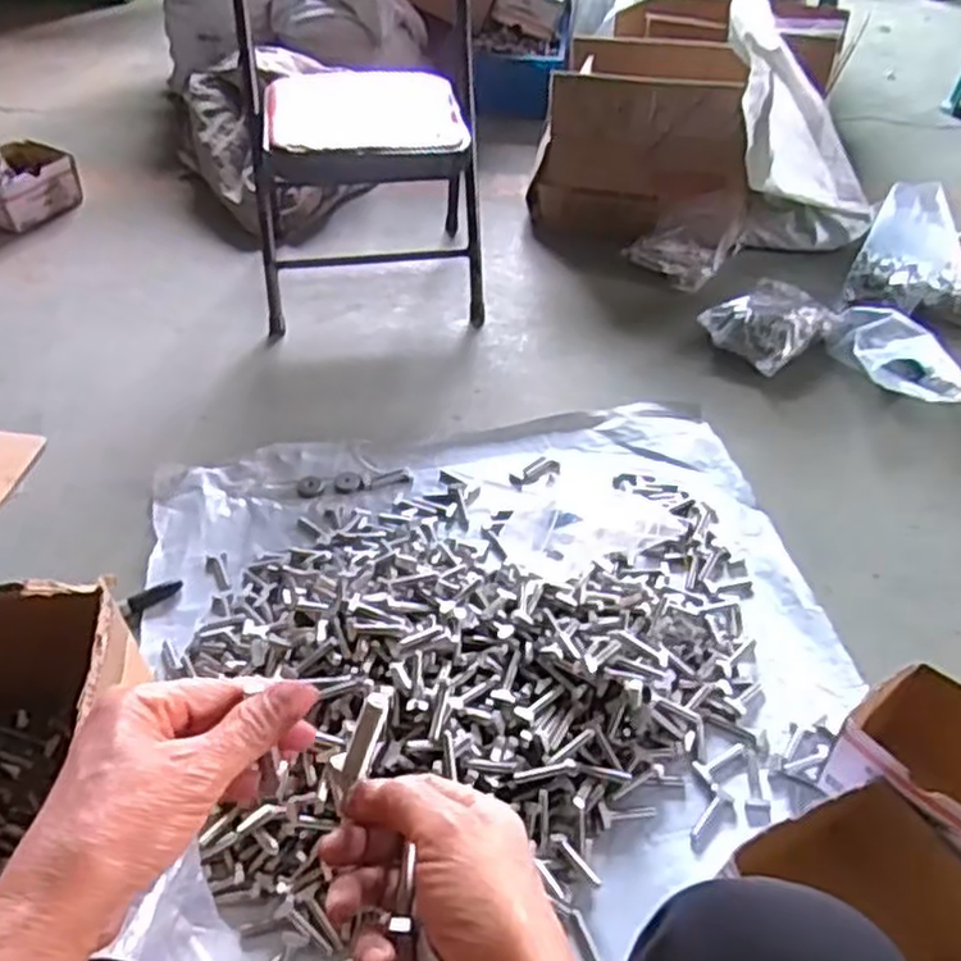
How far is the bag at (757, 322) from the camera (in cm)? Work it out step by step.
Opposite edges: (726, 351), (805, 291)
True size ≈ 14.5 cm
Size in the image = √((805 - 726)² + (351 - 291)²) = 99 px
Focal length ≈ 860 px
Depth = focal length · true size / size in the image = 860 · 14.5 / 99 = 126.0 cm
